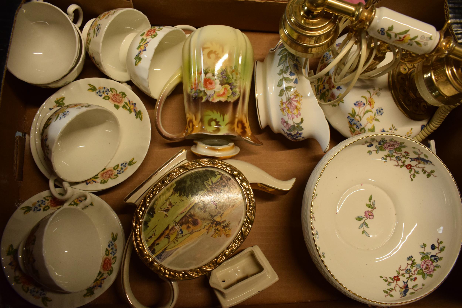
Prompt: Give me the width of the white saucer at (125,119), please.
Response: approx. 0.132 metres

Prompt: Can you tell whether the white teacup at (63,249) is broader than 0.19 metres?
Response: no

